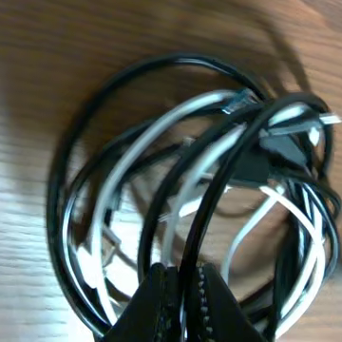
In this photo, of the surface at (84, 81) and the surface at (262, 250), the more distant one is the surface at (262, 250).
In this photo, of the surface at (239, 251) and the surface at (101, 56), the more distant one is the surface at (239, 251).
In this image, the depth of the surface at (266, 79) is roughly 129 millimetres.
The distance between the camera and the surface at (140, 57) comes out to 112 millimetres.
